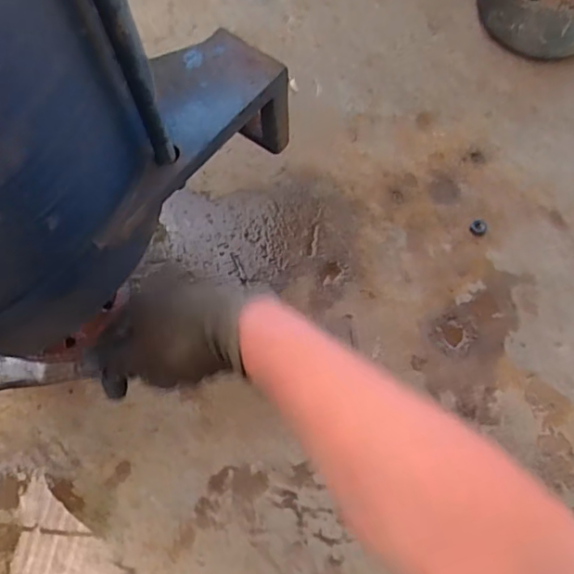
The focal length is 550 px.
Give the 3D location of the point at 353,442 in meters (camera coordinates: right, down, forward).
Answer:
(0.041, 0.096, 0.344)

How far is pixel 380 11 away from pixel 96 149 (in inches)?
33.94

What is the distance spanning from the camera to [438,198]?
0.887 metres

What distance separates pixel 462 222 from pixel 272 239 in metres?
0.306

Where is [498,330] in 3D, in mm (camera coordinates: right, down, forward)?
(315, 65, 811)

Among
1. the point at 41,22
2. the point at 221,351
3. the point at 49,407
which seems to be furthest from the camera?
the point at 49,407

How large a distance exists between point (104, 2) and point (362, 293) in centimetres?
58.6

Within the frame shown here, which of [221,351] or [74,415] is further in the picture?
[74,415]

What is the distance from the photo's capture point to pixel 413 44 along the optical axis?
102.7 cm

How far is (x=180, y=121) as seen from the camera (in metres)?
0.477

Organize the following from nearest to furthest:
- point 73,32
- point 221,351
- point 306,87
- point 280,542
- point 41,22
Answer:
1. point 41,22
2. point 73,32
3. point 221,351
4. point 280,542
5. point 306,87

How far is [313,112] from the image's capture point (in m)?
0.964

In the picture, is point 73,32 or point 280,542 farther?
point 280,542

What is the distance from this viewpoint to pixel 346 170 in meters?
0.921

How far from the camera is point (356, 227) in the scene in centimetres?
86.7

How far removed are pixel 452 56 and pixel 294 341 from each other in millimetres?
865

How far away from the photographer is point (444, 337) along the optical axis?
0.807 meters

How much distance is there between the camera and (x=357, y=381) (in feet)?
1.147

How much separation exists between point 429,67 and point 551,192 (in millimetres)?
331

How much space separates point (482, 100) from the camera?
96.8cm

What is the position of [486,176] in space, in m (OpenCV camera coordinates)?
(0.336, -0.186, 0.904)

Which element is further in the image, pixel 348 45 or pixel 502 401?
pixel 348 45

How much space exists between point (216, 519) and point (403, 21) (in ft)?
3.072
